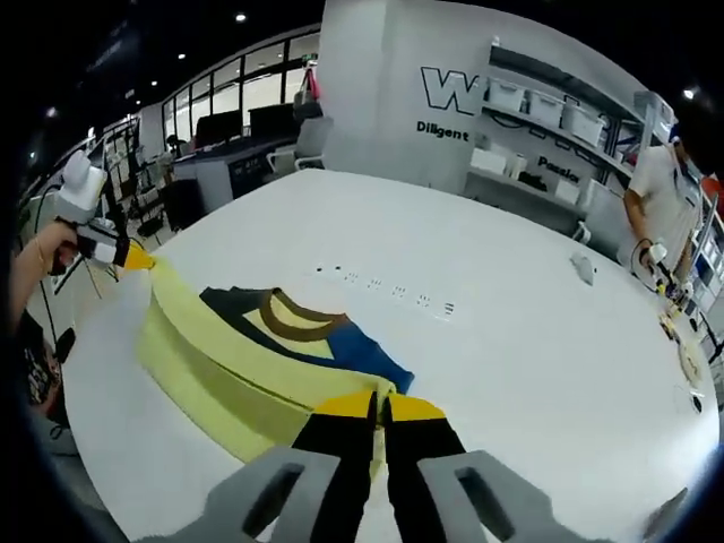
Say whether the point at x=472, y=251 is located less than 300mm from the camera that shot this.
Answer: no
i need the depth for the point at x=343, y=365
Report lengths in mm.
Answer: I'd estimate 270mm.
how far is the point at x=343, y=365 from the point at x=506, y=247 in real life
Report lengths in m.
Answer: Estimated: 0.499m.
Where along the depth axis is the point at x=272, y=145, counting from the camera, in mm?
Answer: I'd say 1854mm.
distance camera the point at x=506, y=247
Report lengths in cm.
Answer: Approximately 54.2cm.
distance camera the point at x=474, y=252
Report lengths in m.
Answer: The point at x=474, y=252 sits about 0.501m away.
